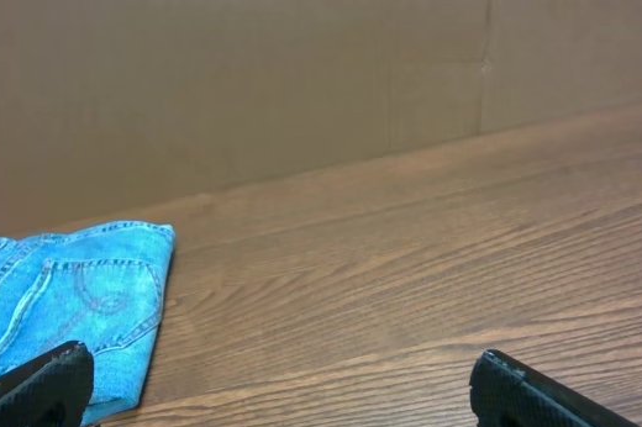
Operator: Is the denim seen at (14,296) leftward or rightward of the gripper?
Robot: left
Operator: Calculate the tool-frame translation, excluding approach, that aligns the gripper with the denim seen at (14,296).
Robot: Go 25.3 centimetres to the left and 15.3 centimetres down.
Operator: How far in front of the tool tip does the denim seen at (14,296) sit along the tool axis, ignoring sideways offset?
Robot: Close to 23.1 centimetres.
